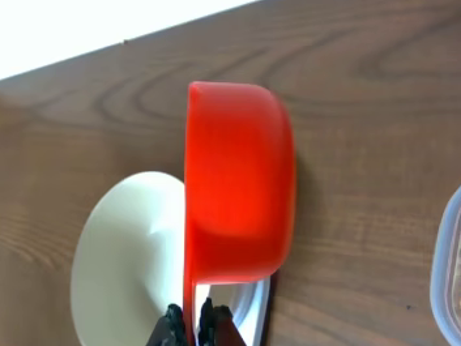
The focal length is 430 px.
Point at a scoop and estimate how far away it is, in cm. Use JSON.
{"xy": [240, 173], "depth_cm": 9.2}
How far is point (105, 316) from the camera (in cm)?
39.4
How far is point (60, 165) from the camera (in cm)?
66.9
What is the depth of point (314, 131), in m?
0.389
